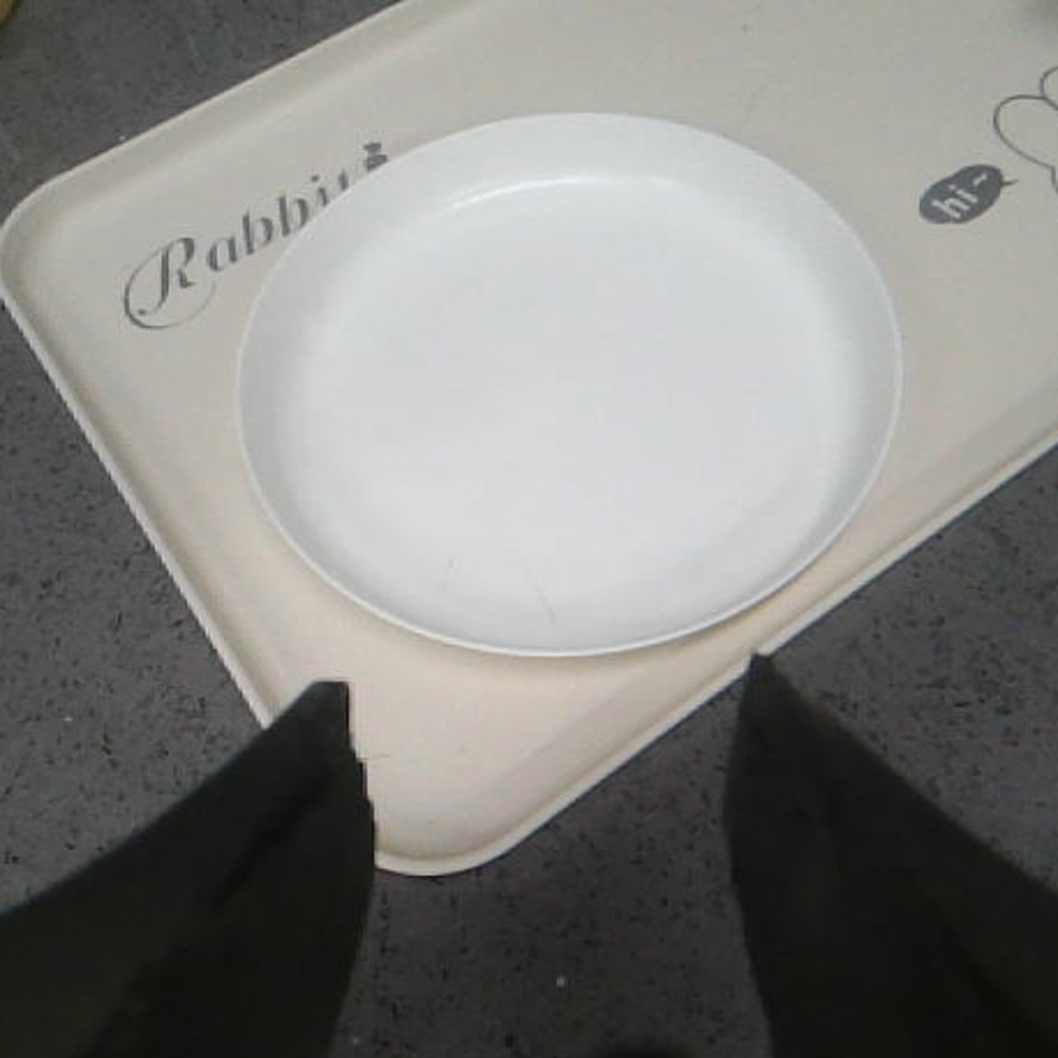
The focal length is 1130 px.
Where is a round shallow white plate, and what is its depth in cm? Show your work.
Position in the image: (569, 375)
Endpoints: (241, 384), (899, 384)
Size in the image = 899 − 241 = 658 px
Real size ≈ 18.2 cm
Depth = focal length × real size / size in the image = 1130 × 18.2 / 658 = 31.3 cm
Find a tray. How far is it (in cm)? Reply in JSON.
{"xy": [1047, 278], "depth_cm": 33.7}
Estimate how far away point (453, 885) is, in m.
0.265
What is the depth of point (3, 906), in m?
0.270
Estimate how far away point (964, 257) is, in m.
0.343
